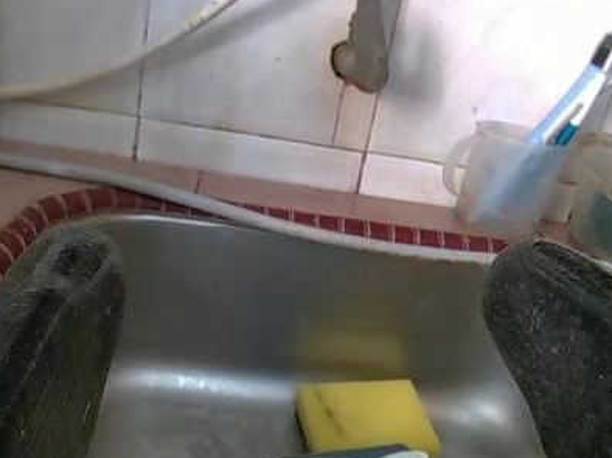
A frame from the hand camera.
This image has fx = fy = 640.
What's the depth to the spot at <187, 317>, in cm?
47.3 cm.
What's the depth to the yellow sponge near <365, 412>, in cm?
47.9 cm.
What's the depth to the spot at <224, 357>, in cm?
49.1 cm.
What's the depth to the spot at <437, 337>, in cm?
50.1 cm.
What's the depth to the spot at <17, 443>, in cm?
6.1 cm.
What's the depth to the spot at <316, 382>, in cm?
50.5 cm.
